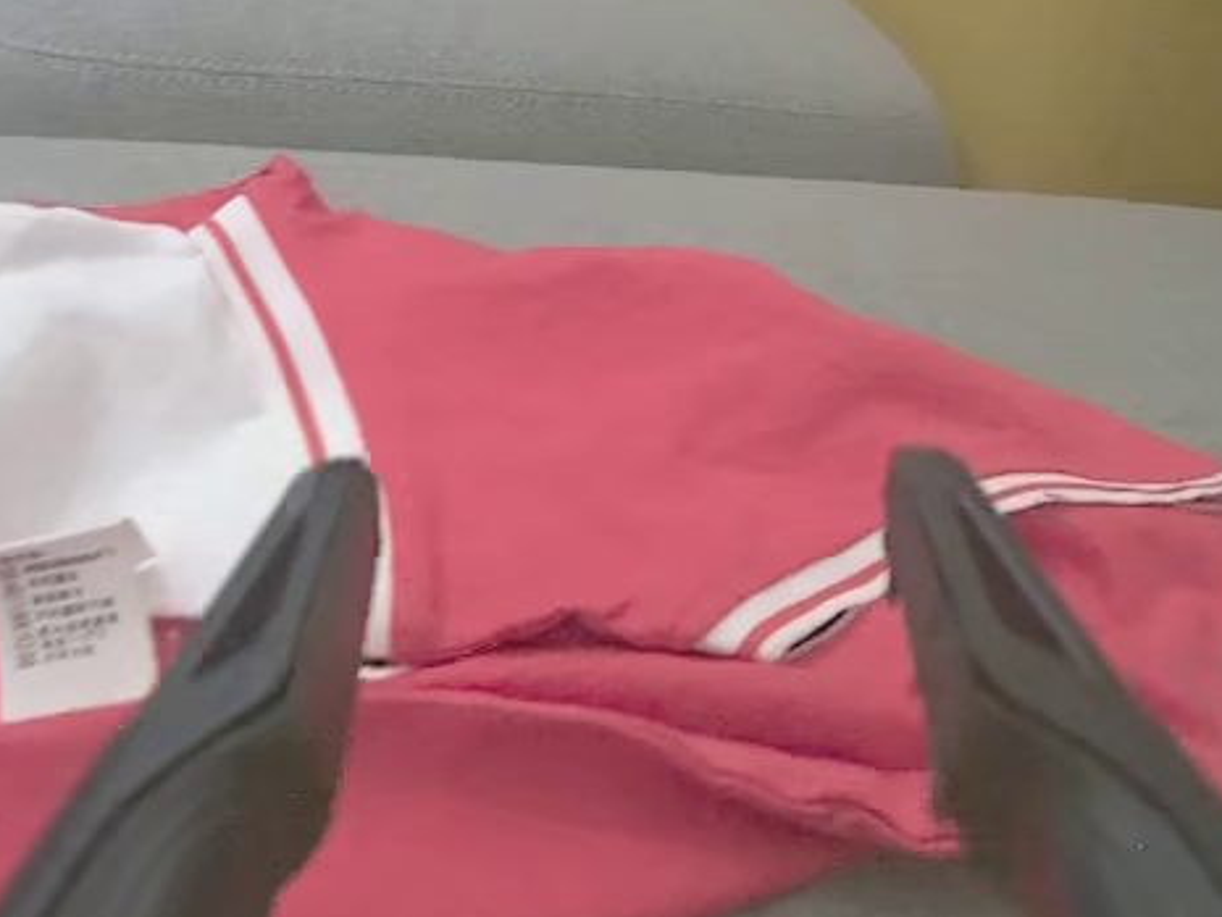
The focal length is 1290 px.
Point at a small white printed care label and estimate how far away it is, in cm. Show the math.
Location: (67, 579)
Edge pixels: (53, 538), (88, 708)
Span in pixels = sqrt((88 - 53)^2 + (708 - 538)^2) = 174 px
Real span ≈ 3.0 cm
Depth = focal length * real span / span in pixels = 1290 * 3.0 / 174 = 22.2 cm
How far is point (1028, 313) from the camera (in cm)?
42.6
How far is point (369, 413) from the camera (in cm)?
29.5
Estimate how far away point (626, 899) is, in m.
0.22
